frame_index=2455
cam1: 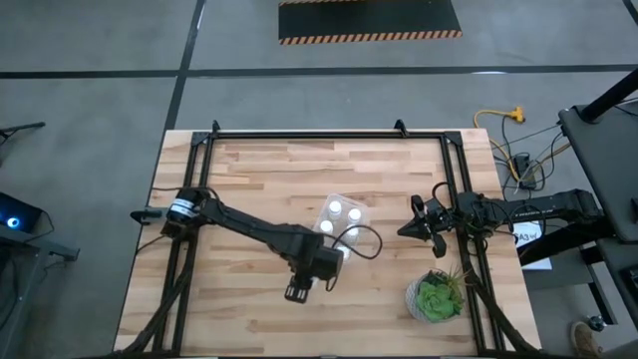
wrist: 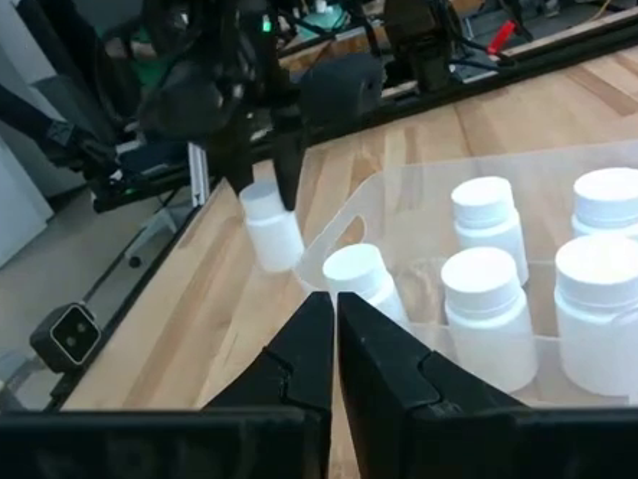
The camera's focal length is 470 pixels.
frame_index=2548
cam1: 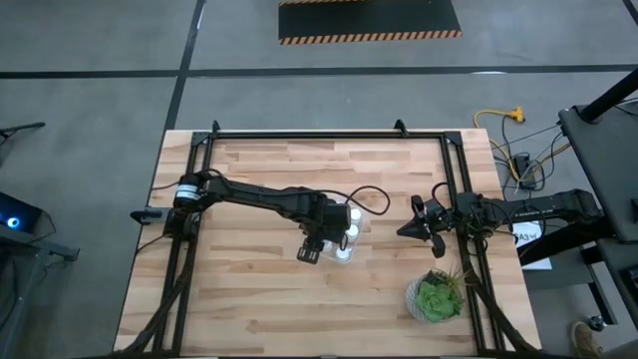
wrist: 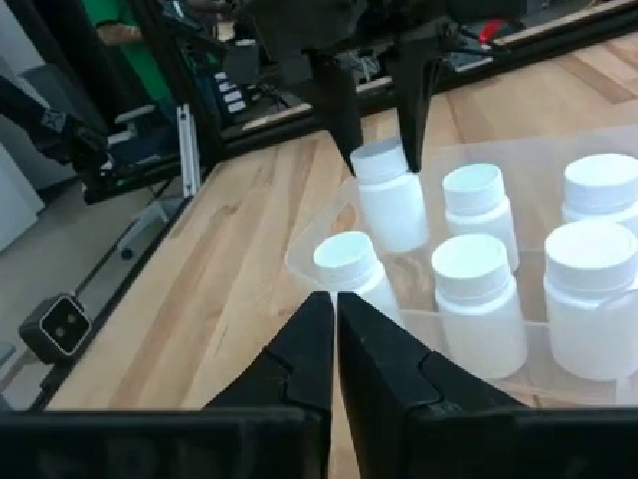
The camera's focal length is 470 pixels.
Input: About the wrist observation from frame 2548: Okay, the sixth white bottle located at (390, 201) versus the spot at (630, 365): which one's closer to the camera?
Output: the spot at (630, 365)
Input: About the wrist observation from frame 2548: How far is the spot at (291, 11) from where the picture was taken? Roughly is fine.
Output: 9 inches
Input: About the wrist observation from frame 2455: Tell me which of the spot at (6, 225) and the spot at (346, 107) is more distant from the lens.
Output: the spot at (6, 225)
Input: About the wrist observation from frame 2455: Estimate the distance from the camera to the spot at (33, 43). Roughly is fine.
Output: 149 inches
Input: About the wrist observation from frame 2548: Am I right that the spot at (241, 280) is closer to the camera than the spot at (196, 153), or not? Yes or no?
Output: yes
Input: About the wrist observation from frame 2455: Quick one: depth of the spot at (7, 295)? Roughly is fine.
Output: 127 inches
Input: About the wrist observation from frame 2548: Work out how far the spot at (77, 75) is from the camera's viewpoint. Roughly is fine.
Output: 135 inches
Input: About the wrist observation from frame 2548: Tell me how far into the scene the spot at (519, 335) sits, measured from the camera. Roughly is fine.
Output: 9 inches
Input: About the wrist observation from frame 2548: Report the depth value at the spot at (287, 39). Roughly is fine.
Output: 9 inches
